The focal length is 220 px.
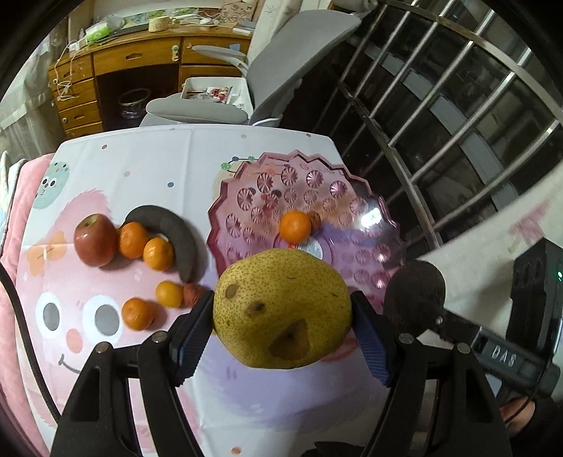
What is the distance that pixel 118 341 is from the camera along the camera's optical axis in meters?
0.189

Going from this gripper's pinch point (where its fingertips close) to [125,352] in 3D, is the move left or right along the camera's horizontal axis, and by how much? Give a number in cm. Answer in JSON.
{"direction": "left", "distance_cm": 6.5}

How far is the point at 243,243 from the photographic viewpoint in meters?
0.264

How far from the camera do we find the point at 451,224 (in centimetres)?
32.1

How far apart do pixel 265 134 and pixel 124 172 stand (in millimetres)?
288

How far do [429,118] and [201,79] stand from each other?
2.655ft

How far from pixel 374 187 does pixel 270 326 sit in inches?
20.69

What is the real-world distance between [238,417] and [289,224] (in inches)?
10.30

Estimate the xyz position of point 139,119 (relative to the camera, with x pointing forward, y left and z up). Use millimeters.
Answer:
(1042, 922, 782)

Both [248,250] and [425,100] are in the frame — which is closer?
[248,250]

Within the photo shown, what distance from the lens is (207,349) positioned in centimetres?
22.4

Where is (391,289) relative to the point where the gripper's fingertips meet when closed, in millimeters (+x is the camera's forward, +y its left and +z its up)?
(20, -87, -5)

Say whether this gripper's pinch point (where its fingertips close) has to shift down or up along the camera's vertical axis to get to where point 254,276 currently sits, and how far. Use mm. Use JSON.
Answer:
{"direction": "up", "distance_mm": 18}

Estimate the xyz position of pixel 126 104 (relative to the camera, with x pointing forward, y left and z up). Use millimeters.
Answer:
(894, 956, 834)

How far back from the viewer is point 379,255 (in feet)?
1.011

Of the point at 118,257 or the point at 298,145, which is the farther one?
the point at 298,145

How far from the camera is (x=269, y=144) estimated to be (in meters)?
0.405

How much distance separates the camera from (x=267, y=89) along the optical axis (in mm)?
476

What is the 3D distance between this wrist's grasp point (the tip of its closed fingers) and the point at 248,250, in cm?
14.5

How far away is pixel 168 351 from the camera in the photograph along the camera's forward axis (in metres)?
0.070

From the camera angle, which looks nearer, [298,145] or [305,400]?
[305,400]

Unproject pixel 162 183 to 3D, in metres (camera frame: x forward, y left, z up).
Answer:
(0.300, 0.185, 0.088)

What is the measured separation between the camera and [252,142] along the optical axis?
39.4cm

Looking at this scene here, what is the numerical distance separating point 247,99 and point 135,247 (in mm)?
666

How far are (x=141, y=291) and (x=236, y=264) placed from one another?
0.202m

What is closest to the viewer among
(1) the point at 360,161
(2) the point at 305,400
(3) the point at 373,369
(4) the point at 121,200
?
(3) the point at 373,369

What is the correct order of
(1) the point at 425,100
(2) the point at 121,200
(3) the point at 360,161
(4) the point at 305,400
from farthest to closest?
(3) the point at 360,161 → (1) the point at 425,100 → (2) the point at 121,200 → (4) the point at 305,400
